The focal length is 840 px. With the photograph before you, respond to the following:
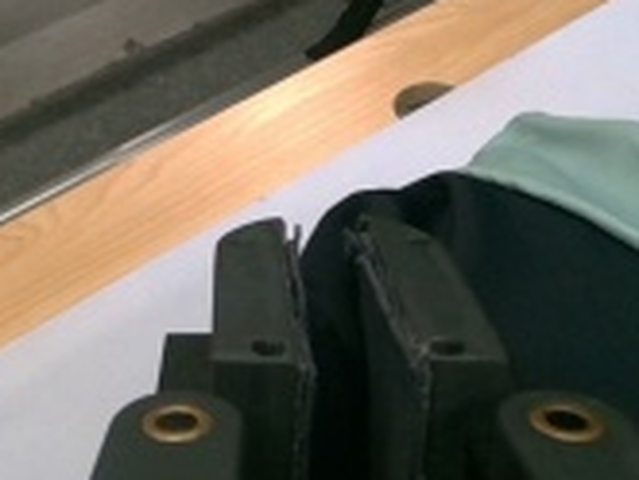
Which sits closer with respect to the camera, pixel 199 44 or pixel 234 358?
pixel 234 358

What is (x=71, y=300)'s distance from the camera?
447 mm

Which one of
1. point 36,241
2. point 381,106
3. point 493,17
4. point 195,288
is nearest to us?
point 195,288

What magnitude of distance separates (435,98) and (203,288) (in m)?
0.196

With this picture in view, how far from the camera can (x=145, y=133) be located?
1436 millimetres

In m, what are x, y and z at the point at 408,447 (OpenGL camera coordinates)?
(0.008, -0.020, -0.080)

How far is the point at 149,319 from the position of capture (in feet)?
1.355

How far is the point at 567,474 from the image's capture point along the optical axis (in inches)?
2.60

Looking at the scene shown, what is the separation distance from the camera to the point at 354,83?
569 millimetres

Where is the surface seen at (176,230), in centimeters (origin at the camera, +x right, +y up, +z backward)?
(-8.4, 0.6, -48.1)

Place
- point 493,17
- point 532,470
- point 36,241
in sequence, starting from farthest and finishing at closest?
point 493,17 → point 36,241 → point 532,470

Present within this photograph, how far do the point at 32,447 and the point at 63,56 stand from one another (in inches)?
52.92

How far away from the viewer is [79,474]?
1.174 ft

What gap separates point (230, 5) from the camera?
5.518ft

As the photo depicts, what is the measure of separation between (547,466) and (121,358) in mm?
351

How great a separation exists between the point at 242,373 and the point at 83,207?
17.23 inches

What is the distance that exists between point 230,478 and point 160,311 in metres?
0.358

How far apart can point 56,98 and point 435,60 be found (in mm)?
1075

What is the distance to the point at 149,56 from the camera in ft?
5.171

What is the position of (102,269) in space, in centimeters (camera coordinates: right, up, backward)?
(-12.2, -1.6, -46.2)

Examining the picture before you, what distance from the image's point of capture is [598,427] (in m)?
0.072

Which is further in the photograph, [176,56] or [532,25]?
[176,56]

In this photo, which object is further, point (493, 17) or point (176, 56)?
point (176, 56)
